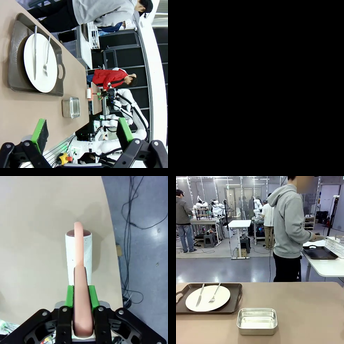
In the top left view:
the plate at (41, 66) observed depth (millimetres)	515
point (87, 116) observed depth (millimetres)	1229
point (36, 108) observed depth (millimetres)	478
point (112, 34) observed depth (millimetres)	4697
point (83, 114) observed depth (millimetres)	1109
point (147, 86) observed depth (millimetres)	4123
